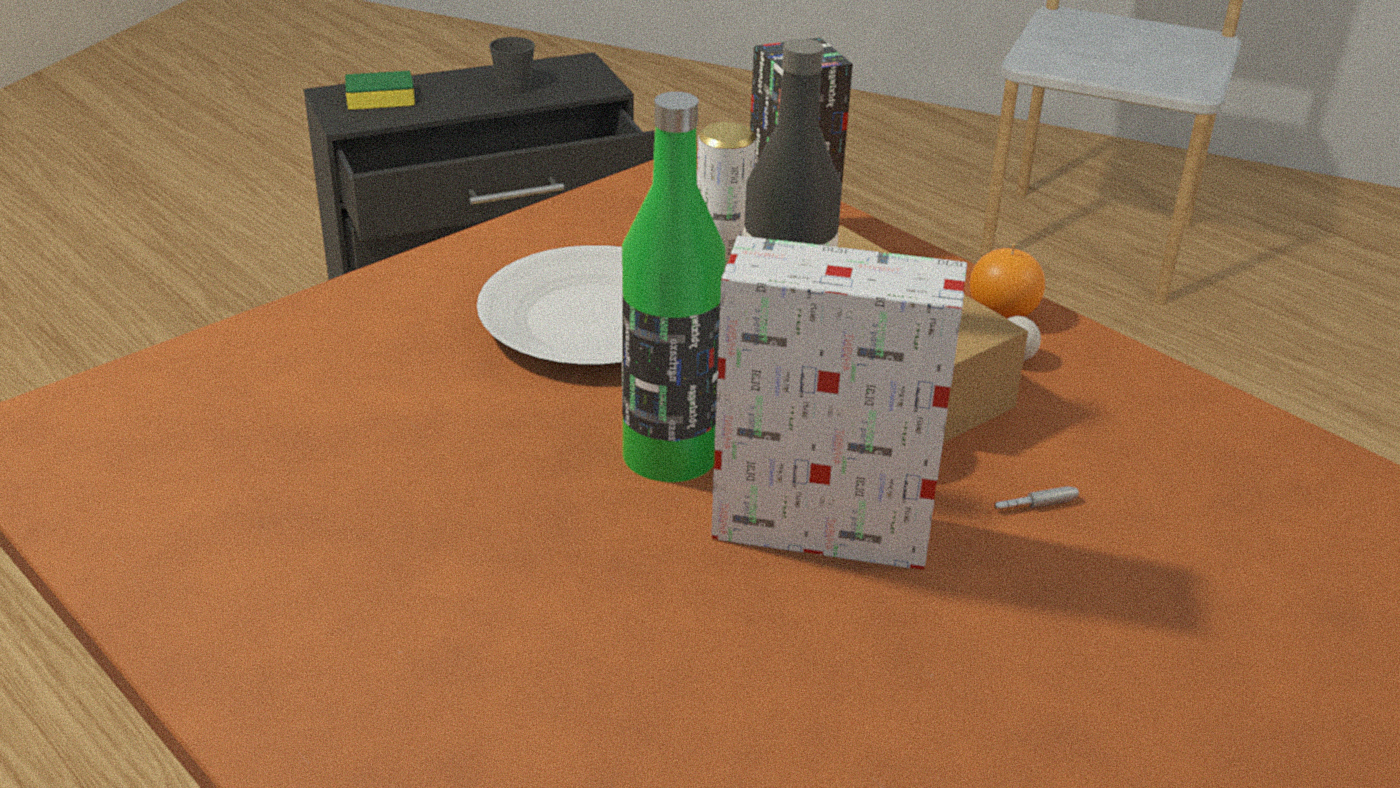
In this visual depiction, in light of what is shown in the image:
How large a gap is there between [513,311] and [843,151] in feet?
1.150

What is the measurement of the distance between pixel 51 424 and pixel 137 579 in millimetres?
223

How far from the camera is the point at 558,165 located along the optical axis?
235.4 centimetres

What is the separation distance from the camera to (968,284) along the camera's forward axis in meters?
1.430

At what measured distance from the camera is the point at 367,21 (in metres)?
4.414

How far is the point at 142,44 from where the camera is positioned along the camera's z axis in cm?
421.9

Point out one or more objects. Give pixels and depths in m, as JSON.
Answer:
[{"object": "plug", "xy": [1041, 498], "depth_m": 1.140}, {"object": "box", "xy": [833, 398], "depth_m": 1.015}]

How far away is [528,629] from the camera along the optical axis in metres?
1.021

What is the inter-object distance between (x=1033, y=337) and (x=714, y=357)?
33.1 centimetres

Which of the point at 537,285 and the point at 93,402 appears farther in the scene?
the point at 537,285

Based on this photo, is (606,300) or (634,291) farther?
(606,300)

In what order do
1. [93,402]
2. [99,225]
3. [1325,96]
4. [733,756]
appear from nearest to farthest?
[733,756] < [93,402] < [99,225] < [1325,96]

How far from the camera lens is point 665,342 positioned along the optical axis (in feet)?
3.572

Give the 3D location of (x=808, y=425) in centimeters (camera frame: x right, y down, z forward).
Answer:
(7.5, 2.2, 103.1)

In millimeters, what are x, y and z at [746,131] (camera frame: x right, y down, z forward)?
(43, -244, 1386)

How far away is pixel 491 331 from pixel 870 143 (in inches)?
103.90

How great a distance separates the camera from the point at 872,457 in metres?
1.036

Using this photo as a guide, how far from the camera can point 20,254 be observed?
10.534 ft
